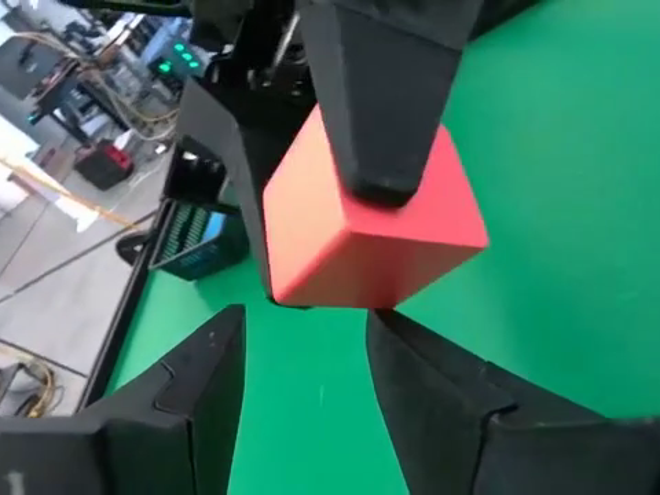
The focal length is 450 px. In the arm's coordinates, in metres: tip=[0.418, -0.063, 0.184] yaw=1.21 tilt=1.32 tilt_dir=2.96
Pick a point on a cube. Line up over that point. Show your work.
Cube: pixel (374, 227)
Going straight down, the gripper lands at: (308, 330)
Error right in the image ≈ 0.030 m
Error up in the image ≈ -0.018 m, ignoring height (the point only appears above the landing spot because of the viewpoint)
Image right, in the arm's axes = (cos(yaw), sin(yaw)) = (cos(1.21), sin(1.21)) = (0.353, 0.936)
Image up, in the arm's axes = (-sin(yaw), cos(yaw)) = (-0.936, 0.353)
Move = error right · image right + error up · image up = 0.030 · (0.353, 0.936) + (-0.018) · (-0.936, 0.353) = (0.027, 0.022) m
Target = tip + move = (0.418, -0.063) + (0.027, 0.022) = (0.445, -0.041) m
Distance to move = √(0.027² + 0.022²) = 0.035 m
Lined up already (within 0.02 m)? 0.035 ≥ 0.02, so no
